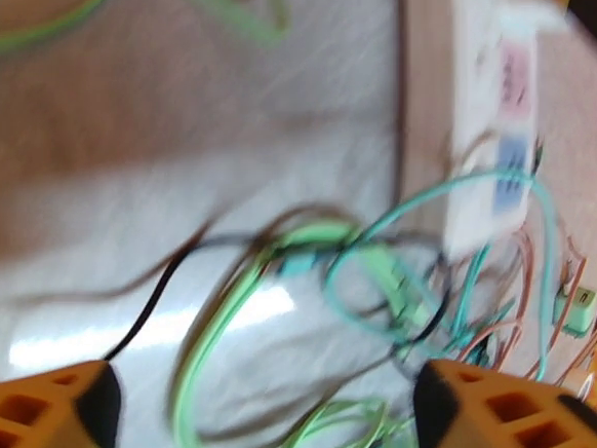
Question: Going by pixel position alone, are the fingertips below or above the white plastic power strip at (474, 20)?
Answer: Below.

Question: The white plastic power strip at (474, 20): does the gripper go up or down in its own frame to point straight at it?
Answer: Up.

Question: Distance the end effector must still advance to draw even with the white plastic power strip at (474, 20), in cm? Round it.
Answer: Roughly 10 centimetres.

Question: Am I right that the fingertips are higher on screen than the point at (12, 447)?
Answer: Yes.

